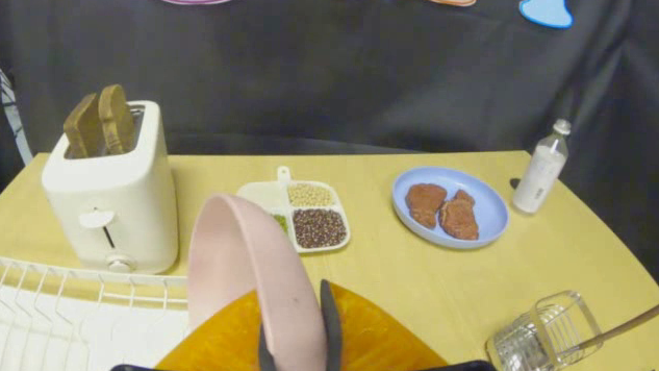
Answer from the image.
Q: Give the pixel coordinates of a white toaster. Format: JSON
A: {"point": [115, 198]}
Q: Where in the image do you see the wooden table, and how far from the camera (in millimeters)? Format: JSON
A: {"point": [463, 281], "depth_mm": 432}
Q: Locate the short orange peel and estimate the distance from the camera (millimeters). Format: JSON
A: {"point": null, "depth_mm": null}
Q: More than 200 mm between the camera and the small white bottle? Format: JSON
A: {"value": true}
